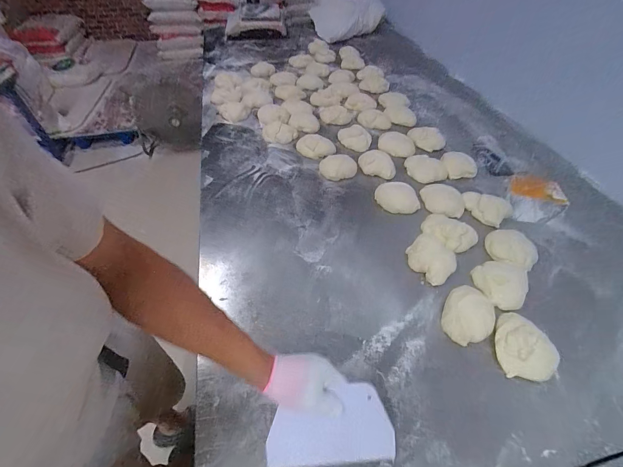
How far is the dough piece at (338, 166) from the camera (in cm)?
92.1
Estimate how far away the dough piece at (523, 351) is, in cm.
56.0
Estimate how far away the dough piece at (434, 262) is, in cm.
70.7
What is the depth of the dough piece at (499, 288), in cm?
66.1
